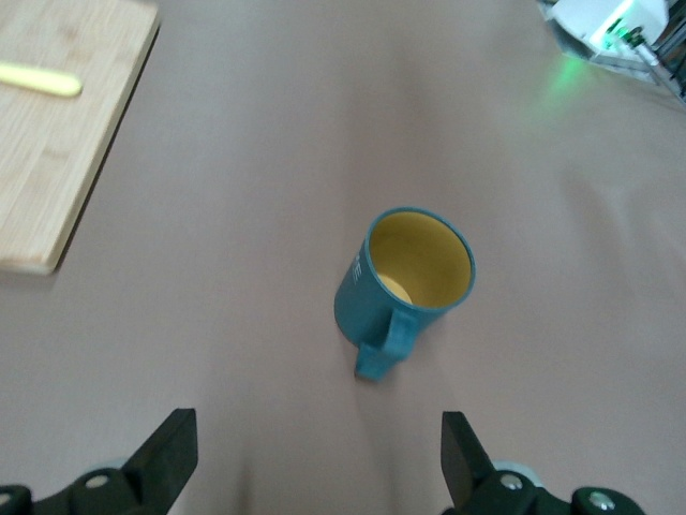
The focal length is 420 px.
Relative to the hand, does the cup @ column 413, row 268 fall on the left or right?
Right

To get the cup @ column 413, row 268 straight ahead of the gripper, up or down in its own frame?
Up

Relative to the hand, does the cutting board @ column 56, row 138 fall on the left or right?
Left

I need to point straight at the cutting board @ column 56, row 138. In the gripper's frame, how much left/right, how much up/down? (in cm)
Left by 22.6 centimeters, up by 14.7 centimeters

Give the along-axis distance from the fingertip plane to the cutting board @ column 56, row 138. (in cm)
18.4 centimeters

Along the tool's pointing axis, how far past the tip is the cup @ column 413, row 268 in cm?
18.6 centimeters

